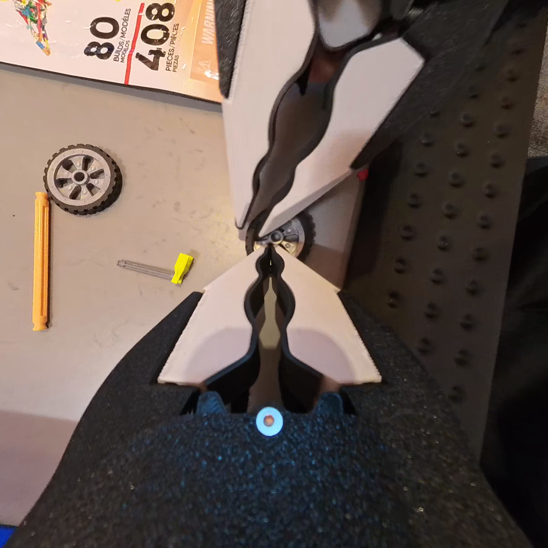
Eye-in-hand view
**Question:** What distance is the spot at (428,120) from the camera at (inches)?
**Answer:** 6.0 in

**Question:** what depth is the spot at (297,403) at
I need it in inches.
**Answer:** 5.8 in

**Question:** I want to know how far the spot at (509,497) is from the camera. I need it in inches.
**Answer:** 5.5 in

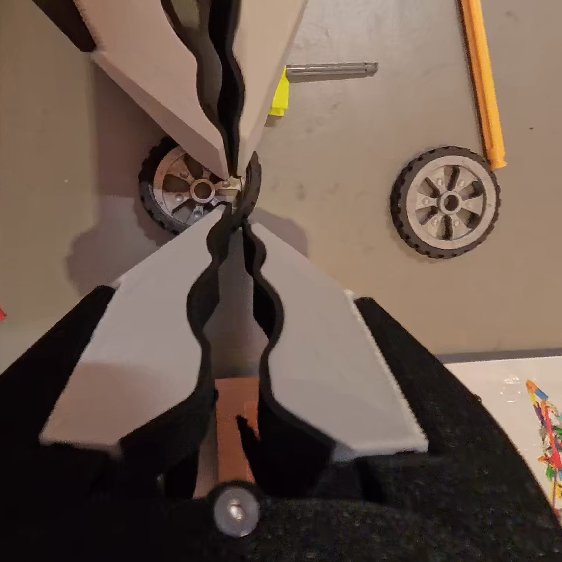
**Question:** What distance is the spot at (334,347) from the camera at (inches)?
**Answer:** 3.3 in

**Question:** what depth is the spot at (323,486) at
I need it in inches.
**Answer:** 2.4 in

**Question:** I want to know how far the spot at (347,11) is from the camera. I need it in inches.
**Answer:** 6.1 in

